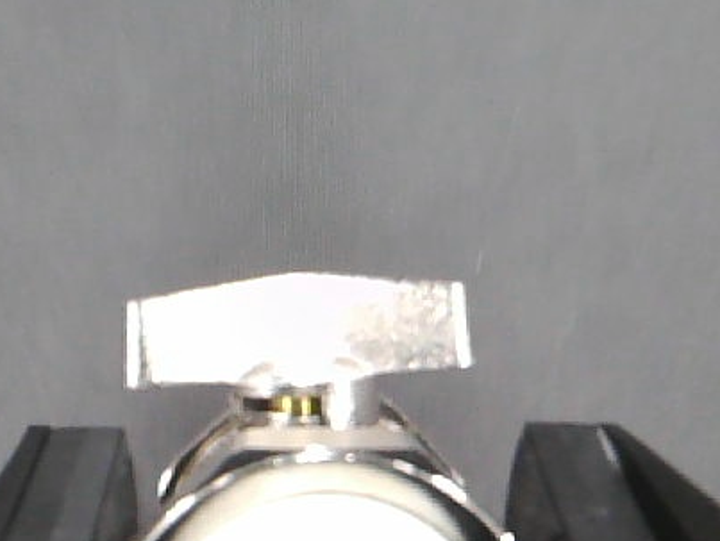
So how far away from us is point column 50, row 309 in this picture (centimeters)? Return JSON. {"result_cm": 37.7}
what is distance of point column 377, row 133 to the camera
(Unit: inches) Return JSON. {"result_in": 17.2}
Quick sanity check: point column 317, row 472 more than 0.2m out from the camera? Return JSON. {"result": false}
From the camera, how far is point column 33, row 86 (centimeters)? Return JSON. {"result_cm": 43.1}
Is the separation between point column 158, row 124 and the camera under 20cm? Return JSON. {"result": false}
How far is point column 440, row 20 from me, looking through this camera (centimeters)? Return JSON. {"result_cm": 46.8}
